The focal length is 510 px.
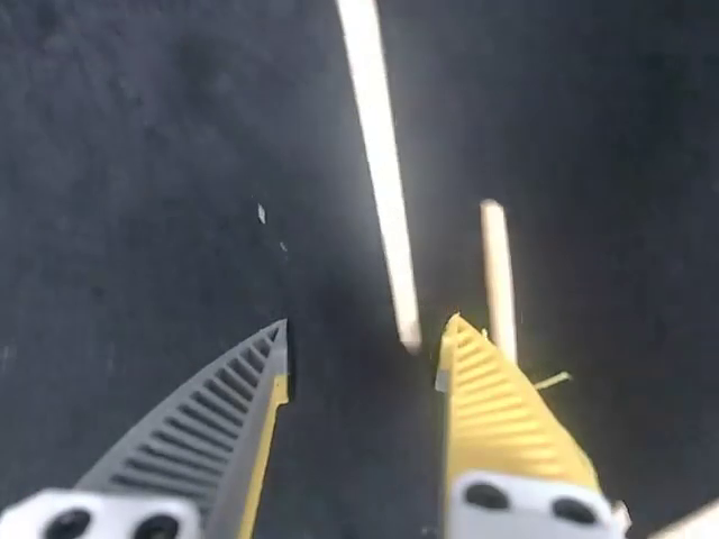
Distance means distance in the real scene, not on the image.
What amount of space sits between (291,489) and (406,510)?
0.152ft

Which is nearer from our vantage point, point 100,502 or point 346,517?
point 100,502

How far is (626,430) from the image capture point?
0.176 meters

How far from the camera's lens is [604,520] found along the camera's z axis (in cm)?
7.2

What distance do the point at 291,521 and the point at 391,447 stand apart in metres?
0.057

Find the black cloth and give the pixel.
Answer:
(135, 168)

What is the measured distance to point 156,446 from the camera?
8.8cm

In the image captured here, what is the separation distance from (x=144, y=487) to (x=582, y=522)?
0.067m

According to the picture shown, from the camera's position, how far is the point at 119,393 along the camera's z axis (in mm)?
161

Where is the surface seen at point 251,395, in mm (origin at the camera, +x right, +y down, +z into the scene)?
(-22, 26, 104)

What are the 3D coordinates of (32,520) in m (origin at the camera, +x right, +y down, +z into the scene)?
(-0.044, 0.034, 0.068)

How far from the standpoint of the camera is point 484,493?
7.8 centimetres

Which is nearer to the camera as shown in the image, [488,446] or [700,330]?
[488,446]

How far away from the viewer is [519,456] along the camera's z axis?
0.280ft

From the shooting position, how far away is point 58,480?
0.599ft

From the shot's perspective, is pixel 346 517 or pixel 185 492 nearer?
pixel 185 492

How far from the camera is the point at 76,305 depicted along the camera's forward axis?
0.143m

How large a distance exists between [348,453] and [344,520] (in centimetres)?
4.0
